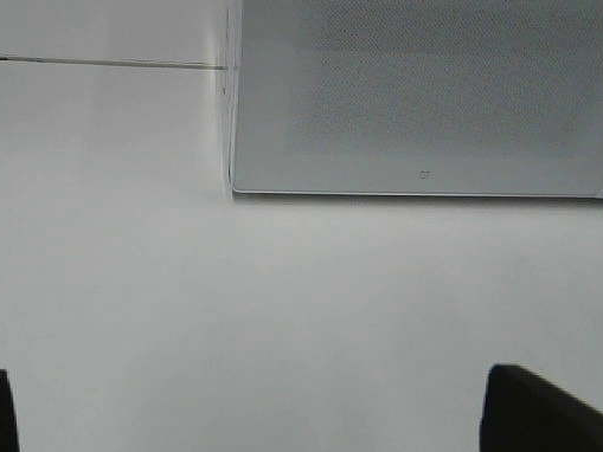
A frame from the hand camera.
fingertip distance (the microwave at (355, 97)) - 14.8 in
